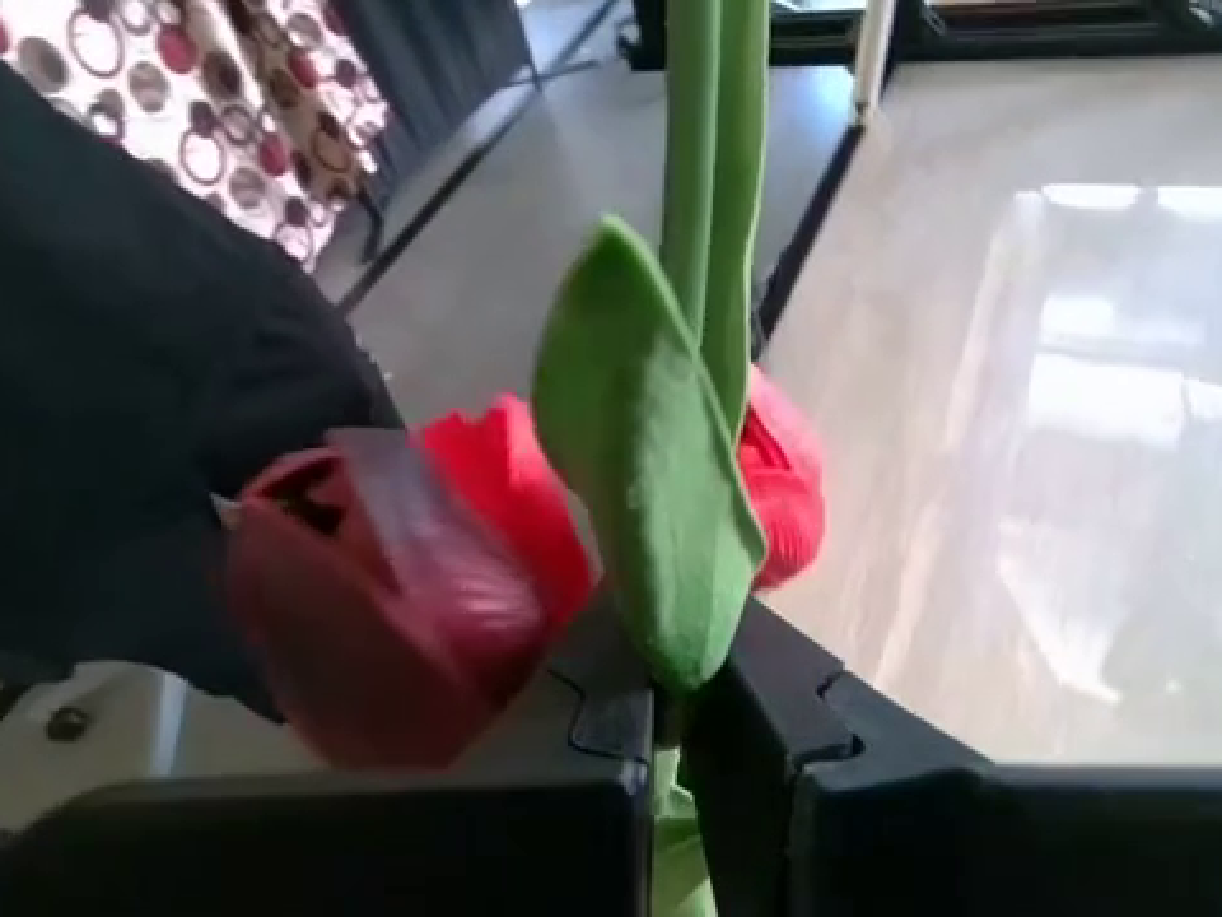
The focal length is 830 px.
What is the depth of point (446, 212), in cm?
250.6
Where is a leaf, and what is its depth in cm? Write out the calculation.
Pixel: (625, 403)
Endpoints: (575, 490), (722, 421)
Size in the image = √((722 − 575)² + (490 − 421)²) = 162 px
Physical size ≈ 1.6 cm
Depth = focal length × physical size ÷ size in the image = 830 × 1.6 ÷ 162 = 8.2 cm
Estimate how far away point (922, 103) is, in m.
0.715
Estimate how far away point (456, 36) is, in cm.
260.0
